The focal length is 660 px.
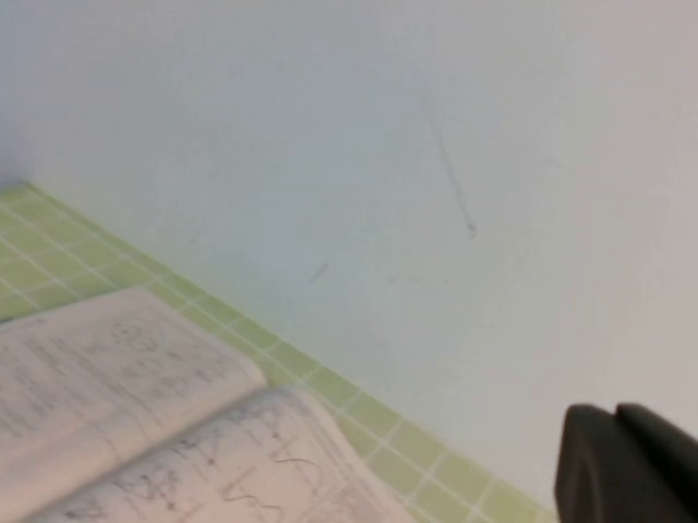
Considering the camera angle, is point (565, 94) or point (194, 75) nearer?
point (565, 94)

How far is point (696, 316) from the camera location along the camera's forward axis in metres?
0.398

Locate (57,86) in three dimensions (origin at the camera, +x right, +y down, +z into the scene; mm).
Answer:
(-277, -181, 639)

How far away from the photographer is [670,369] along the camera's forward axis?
0.422 metres

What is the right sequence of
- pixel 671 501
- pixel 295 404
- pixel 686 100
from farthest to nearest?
1. pixel 295 404
2. pixel 686 100
3. pixel 671 501

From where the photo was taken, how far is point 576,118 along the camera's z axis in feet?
1.285

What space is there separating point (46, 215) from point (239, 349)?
258mm

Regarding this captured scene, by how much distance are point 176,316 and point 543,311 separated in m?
0.303

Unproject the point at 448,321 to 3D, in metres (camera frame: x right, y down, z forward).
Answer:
(0.078, 0.035, 0.504)

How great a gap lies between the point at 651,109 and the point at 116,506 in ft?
1.240

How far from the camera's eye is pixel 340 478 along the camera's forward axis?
475 mm

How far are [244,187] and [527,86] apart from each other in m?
0.258

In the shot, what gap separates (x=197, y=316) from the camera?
591 millimetres

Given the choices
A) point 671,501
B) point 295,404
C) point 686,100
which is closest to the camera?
point 671,501

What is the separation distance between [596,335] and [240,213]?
30.5cm

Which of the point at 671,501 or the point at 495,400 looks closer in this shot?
the point at 671,501

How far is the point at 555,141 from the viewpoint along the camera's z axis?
0.404 m

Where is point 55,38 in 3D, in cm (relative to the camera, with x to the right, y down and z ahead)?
(-27.2, -22.1, 62.2)

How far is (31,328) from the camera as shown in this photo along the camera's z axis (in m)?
0.499

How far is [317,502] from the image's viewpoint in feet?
1.475

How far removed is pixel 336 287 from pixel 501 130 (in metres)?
0.194

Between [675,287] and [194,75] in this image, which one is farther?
[194,75]

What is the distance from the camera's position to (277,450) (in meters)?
0.452
